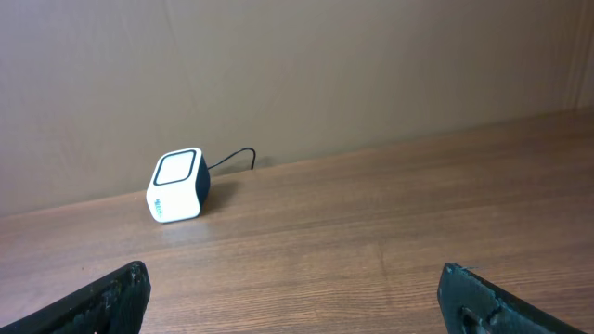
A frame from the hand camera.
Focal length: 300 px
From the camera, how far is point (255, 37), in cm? I'd say 55.4 cm.
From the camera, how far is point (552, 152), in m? Somewhere near 0.461 m.
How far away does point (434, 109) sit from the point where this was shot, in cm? Around 60.2 cm.
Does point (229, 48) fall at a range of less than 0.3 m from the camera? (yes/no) No
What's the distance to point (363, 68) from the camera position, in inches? 22.5 in.
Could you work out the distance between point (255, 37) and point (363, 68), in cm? I'd say 21.0 cm.
